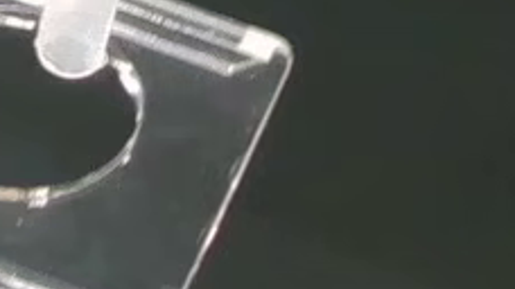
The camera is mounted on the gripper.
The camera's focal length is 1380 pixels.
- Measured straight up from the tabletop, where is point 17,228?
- 18.7 cm.
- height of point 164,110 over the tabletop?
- 18.8 cm.
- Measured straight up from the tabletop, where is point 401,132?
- 0.0 cm.
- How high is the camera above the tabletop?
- 37.4 cm.
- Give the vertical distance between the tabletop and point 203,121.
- 18.8 cm.
